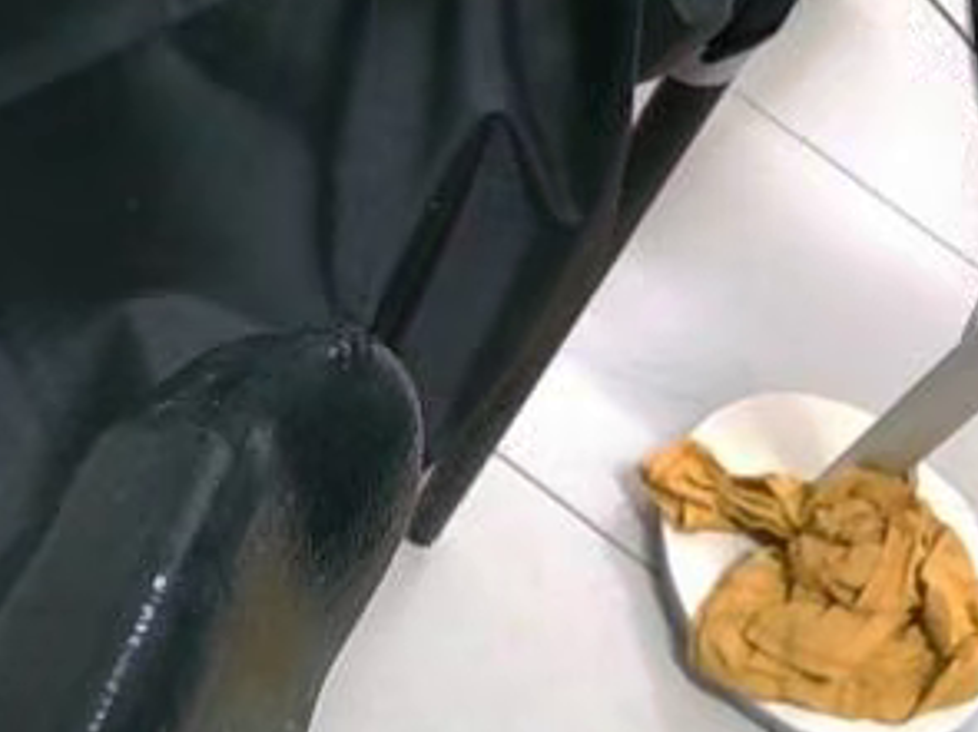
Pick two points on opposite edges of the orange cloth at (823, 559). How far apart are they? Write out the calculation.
Physical span ≈ 15.2 cm
Edges: (800, 702), (837, 473)
Apparent span = √((837 − 800)² + (702 − 473)²) = 232 px
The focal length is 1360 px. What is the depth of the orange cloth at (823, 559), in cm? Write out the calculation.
Depth = focal length × physical span ÷ apparent span = 1360 × 15.2 ÷ 232 = 89.1 cm
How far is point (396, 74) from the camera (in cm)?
23.9
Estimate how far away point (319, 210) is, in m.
0.219
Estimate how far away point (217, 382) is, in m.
0.079
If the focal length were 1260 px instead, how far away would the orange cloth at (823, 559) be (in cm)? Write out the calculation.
Depth = focal length × physical span ÷ apparent span = 1260 × 15.2 ÷ 232 = 82.6 cm
